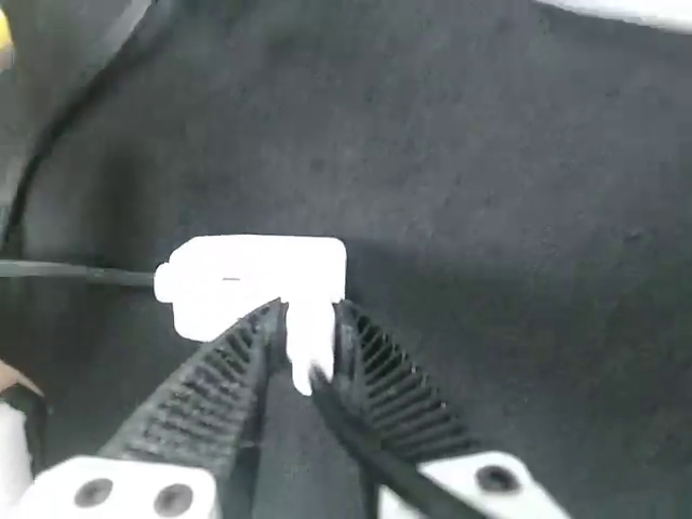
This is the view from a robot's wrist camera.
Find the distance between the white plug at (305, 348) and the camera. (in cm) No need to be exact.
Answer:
About 12 cm.
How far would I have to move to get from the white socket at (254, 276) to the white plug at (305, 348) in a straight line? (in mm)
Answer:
About 30 mm.
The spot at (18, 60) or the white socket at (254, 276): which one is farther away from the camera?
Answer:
The spot at (18, 60).
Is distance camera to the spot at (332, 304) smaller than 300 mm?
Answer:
Yes.
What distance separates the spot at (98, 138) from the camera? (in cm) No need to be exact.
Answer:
About 16 cm.
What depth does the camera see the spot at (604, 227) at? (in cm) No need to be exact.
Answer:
About 14 cm.
